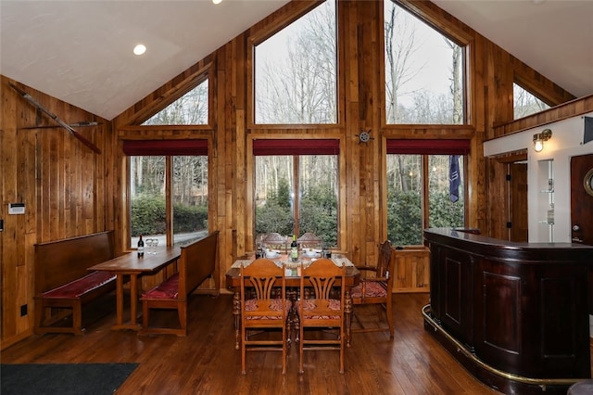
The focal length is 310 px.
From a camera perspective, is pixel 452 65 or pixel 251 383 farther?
pixel 452 65

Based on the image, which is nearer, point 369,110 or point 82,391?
point 82,391

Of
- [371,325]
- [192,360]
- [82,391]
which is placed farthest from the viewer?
[371,325]

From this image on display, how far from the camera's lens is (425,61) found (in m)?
5.27

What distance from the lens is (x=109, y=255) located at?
4.75 metres

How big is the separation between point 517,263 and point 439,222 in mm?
2855

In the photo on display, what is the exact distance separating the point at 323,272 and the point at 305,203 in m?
2.45

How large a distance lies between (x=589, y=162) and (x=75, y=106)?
646cm

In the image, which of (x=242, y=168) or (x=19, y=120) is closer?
(x=19, y=120)

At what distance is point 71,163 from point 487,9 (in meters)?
6.41

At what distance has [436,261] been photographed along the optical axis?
340cm

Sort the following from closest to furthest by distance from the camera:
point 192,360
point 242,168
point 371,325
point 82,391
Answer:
point 82,391 → point 192,360 → point 371,325 → point 242,168

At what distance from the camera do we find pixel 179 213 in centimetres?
516

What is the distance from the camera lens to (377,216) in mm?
4977

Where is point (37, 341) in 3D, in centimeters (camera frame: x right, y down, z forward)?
(-283, 157, 336)

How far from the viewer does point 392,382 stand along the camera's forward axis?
8.56 ft

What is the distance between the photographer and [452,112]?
17.1ft

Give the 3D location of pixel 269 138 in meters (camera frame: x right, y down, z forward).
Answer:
(-0.44, -0.95, 4.98)

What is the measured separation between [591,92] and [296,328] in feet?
19.3

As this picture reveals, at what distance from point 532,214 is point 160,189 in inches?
221

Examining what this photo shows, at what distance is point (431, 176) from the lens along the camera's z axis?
5168mm

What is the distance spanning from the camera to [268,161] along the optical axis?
5105 millimetres

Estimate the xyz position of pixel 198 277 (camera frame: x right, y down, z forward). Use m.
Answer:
(-1.28, 1.05, 4.03)
